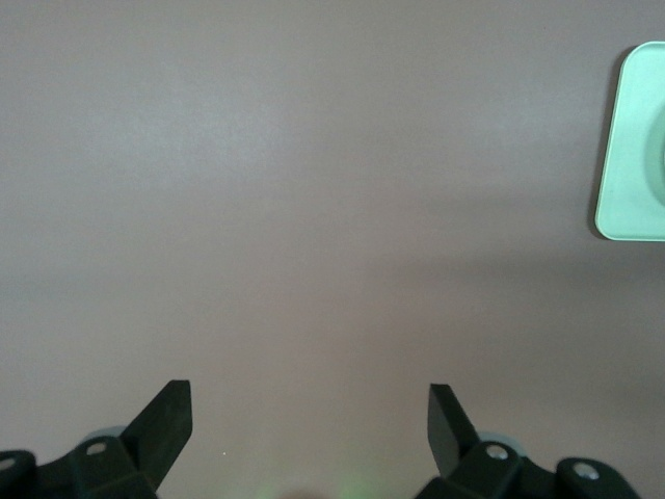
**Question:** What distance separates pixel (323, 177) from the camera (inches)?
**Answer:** 22.7 in

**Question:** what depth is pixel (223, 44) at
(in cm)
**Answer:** 54.1 cm

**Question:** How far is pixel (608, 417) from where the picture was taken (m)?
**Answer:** 0.654 m

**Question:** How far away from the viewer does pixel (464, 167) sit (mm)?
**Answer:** 573 mm

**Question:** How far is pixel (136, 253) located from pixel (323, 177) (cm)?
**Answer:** 30.3 cm

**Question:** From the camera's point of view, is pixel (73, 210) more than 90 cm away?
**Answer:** no

